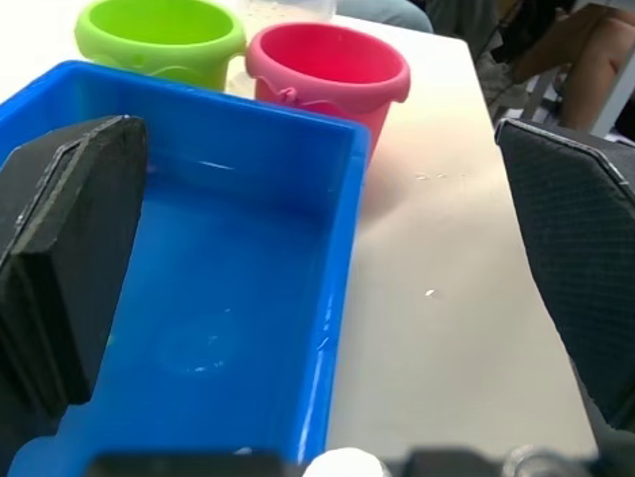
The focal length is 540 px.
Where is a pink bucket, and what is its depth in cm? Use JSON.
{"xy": [309, 60], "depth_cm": 39.8}
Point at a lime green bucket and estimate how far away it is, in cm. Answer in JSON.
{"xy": [130, 44], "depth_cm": 32.6}
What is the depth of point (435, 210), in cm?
37.8
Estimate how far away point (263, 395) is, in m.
0.225
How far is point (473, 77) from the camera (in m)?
0.563
